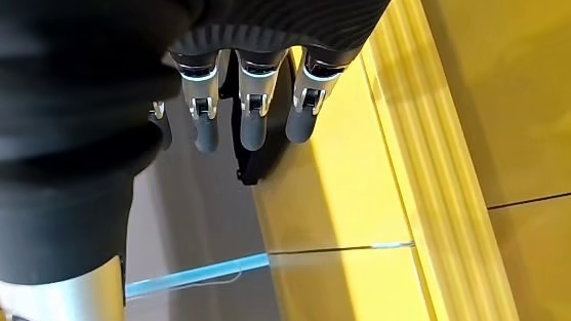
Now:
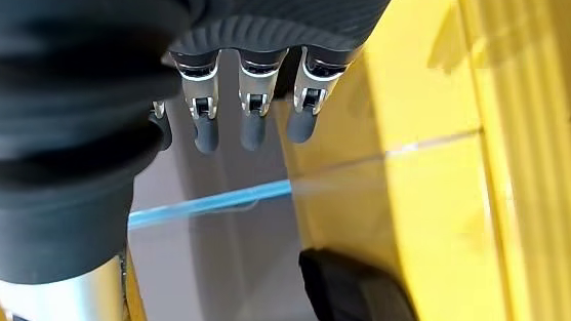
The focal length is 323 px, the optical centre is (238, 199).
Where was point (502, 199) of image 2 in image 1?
[440, 310]
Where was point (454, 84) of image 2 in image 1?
[389, 200]
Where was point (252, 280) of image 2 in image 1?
out of view
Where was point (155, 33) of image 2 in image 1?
on the gripper
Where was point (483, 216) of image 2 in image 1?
out of view
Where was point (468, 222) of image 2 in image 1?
out of view
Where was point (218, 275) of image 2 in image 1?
out of view
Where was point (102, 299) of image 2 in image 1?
on the gripper
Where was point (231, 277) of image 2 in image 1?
out of view
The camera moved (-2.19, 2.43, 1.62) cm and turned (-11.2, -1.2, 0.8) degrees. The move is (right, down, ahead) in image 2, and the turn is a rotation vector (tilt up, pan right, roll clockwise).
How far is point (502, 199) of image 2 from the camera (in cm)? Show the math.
Match in image 1: (440, 310)
Lens distortion: small
Without the rotation = (440, 310) rotated by (11.2, 1.2, -0.8) degrees = (441, 241)
Parallax in x = 441 - 502 = -61 px
Pixels from centre = 441 - 238 = 203 px
Depth = (focal length * move right - pixels from centre * move ahead) / parallax = (323 * (-2.19) - 203 * 1.62) / (-61) = (-707.37 - 328.86) / (-61) = -1036.23 / (-61) = 17.0 cm
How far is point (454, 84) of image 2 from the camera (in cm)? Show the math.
Match in image 1: (389, 200)
Lens distortion: small
Without the rotation = (389, 200) rotated by (11.2, 1.2, -0.8) degrees = (400, 134)
Parallax in x = 400 - 454 = -54 px
Pixels from centre = 400 - 238 = 162 px
Depth = (focal length * move right - pixels from centre * move ahead) / parallax = (323 * (-2.19) - 162 * 1.62) / (-54) = (-707.37 - 262.44) / (-54) = -969.81 / (-54) = 18.0 cm
